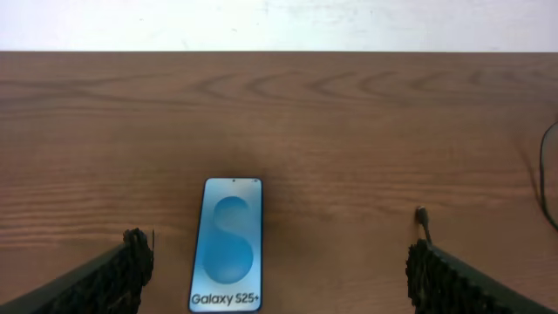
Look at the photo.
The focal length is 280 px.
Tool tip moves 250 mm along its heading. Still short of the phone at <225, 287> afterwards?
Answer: No
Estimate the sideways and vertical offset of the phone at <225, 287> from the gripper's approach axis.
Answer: Move 0.058 m left and 0.178 m down.
